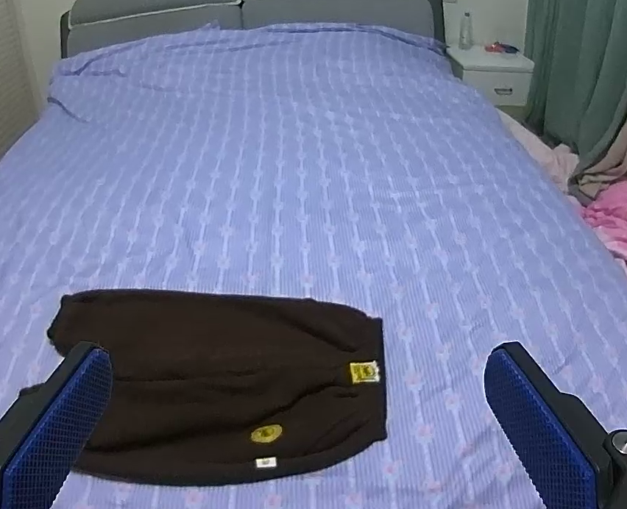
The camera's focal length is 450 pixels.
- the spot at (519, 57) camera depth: 84.9 inches
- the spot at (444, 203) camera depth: 37.9 inches
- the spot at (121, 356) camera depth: 26.0 inches
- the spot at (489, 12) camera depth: 83.7 inches
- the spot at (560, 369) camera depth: 24.8 inches
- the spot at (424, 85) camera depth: 59.9 inches
